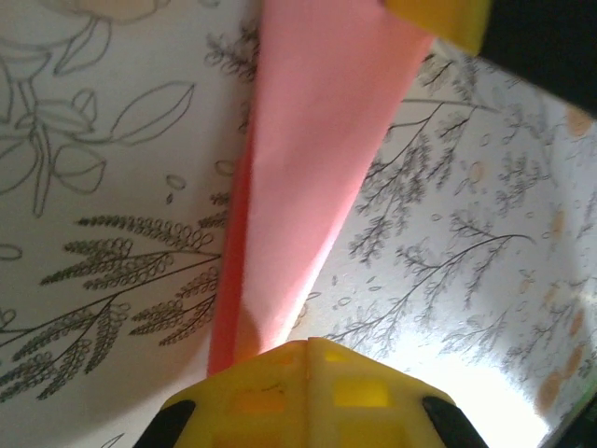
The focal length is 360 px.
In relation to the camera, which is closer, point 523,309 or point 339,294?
point 339,294

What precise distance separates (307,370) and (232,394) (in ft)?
0.05

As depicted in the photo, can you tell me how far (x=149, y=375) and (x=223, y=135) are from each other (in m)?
0.06

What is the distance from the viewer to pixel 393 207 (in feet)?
0.41

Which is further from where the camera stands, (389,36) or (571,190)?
(571,190)

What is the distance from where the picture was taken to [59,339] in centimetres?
7.7

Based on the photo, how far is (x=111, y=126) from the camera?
0.07 metres

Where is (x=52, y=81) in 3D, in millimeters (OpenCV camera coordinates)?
(-46, -27, 67)

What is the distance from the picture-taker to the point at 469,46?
78 millimetres

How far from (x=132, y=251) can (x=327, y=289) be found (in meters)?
0.06

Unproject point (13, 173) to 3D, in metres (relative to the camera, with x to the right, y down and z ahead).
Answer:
(-0.053, -0.010, 0.067)

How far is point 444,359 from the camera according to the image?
0.17 m

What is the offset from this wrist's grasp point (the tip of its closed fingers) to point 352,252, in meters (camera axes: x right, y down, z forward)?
(0.015, -0.025, 0.026)

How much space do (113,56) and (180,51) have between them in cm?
1.4

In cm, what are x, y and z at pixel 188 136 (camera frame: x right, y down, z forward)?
(-2.6, -2.0, 8.3)

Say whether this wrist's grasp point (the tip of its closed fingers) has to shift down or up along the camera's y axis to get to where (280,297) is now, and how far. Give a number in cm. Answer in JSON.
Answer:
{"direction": "up", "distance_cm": 1.7}

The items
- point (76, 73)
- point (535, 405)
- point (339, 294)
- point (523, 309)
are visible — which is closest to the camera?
point (76, 73)

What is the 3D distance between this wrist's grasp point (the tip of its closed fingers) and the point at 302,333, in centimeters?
2.1

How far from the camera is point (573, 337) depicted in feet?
0.87

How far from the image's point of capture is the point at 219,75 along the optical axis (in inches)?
3.29

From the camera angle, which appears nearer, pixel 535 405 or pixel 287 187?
pixel 287 187

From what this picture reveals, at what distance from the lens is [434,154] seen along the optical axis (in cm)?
13.2

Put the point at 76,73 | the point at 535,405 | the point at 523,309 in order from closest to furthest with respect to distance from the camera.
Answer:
the point at 76,73, the point at 523,309, the point at 535,405

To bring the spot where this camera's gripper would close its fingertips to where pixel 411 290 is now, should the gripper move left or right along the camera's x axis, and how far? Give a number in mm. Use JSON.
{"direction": "right", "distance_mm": 41}

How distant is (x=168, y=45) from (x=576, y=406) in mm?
401

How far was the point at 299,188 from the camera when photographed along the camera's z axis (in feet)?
0.26

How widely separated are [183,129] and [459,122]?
4.05 inches
